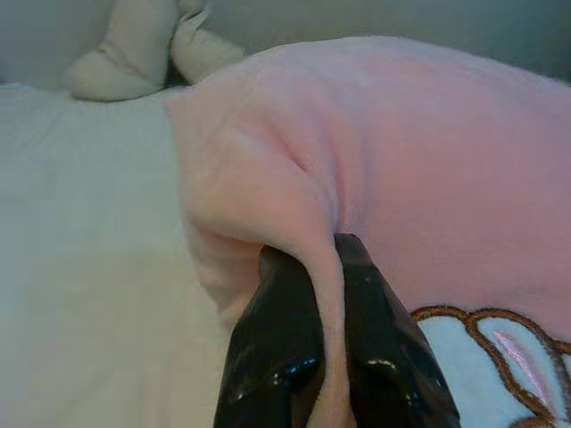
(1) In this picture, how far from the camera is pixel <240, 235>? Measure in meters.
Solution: Roughly 0.093 m from the viewpoint.
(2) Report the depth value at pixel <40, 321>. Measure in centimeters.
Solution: It's about 34.5 cm away.
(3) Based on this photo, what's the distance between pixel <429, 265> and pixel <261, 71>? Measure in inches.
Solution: 3.7 in or so.
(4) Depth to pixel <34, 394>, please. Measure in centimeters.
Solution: Maybe 28.4 cm.
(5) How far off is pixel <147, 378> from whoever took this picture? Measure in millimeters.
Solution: About 294 mm.
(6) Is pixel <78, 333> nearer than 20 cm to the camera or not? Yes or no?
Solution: no
